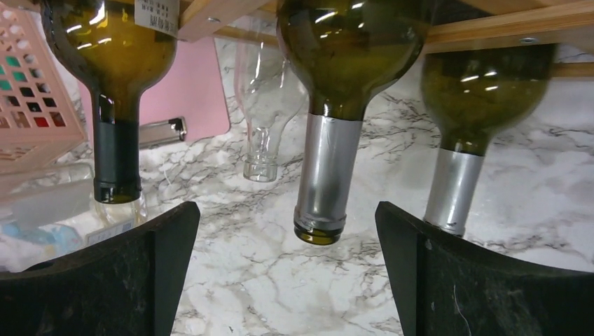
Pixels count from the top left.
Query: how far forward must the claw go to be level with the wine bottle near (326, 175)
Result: 1.6 cm
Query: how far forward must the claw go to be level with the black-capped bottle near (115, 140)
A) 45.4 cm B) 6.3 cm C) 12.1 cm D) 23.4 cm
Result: B
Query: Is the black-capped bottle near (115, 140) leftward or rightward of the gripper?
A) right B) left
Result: B
